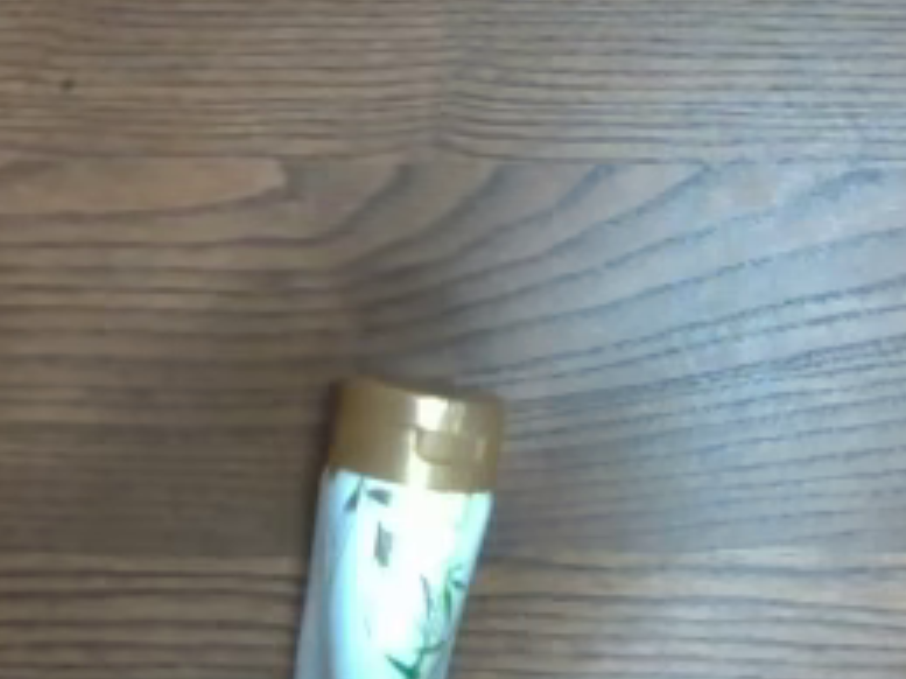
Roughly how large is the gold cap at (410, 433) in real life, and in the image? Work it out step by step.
Actual size ≈ 4.5 cm
Edges: (337, 422), (500, 447)
Apparent size = √((500 − 337)² + (447 − 422)²) = 165 px
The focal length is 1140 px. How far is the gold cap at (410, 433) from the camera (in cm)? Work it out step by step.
Depth = focal length × actual size / apparent size = 1140 × 4.5 / 165 = 31.1 cm
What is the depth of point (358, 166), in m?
0.354
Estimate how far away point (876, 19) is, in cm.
35.9
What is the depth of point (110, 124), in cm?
35.3
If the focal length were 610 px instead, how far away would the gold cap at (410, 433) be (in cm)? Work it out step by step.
Depth = focal length × actual size / apparent size = 610 × 4.5 / 165 = 16.6 cm
